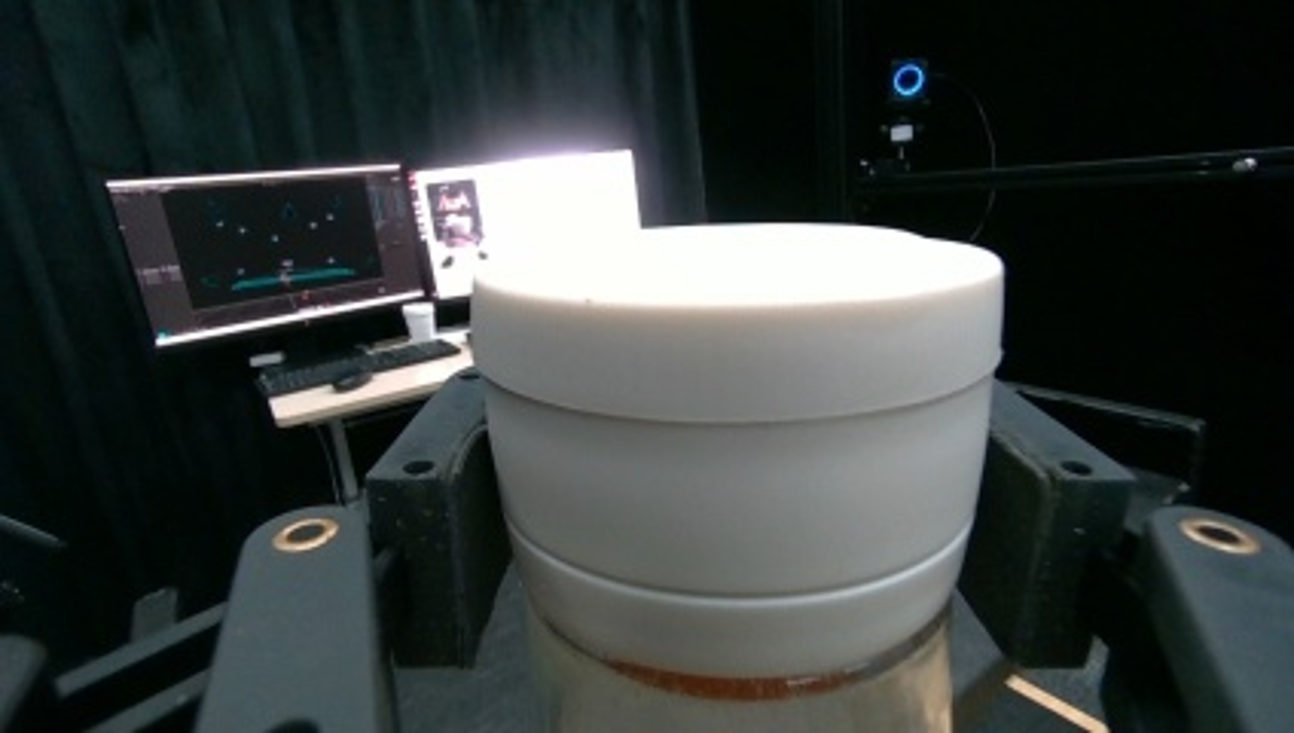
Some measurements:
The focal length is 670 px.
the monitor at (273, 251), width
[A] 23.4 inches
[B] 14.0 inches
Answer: B
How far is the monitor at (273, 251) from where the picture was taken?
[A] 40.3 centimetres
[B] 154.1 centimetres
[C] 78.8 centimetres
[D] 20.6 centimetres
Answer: B
